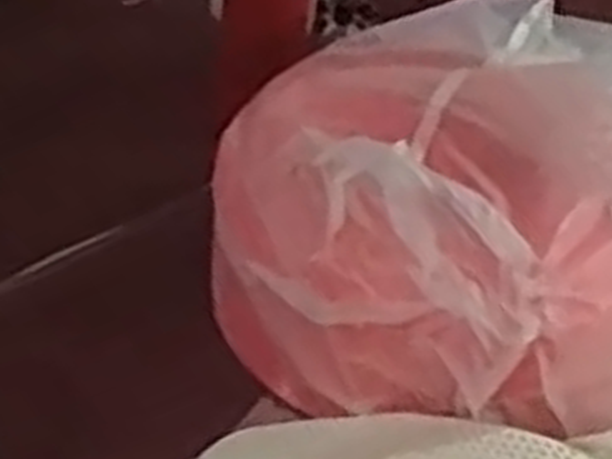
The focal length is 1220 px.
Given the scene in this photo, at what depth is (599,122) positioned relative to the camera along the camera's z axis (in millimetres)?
725

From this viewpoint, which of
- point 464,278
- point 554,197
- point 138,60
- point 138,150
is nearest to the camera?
point 464,278

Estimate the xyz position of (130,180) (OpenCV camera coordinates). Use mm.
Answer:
(-122, -34, 849)

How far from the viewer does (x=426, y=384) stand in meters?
0.674

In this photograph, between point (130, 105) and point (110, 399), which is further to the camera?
point (130, 105)

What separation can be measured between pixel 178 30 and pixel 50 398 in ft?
1.151

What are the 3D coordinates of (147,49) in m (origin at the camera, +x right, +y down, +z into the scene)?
(-0.126, -0.143, 0.970)

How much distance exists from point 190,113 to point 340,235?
0.976ft

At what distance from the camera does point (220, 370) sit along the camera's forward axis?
2.591 ft

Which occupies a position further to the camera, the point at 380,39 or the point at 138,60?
the point at 138,60

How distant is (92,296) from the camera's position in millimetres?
787

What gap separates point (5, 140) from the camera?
34.26 inches

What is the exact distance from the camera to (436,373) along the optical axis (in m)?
0.662

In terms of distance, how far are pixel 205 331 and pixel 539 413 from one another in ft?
0.748

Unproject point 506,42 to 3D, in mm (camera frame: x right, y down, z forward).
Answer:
(130, -121, 807)

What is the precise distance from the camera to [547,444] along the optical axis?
65.2cm

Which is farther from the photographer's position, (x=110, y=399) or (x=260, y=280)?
(x=110, y=399)

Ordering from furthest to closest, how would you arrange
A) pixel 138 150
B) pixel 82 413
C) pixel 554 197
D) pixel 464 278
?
pixel 138 150 > pixel 82 413 > pixel 554 197 > pixel 464 278

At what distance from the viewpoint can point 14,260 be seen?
795mm

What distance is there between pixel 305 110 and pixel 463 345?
16.5 centimetres

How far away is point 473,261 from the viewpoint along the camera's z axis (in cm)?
59.1

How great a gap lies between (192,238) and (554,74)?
0.254 meters

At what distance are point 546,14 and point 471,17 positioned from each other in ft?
0.159
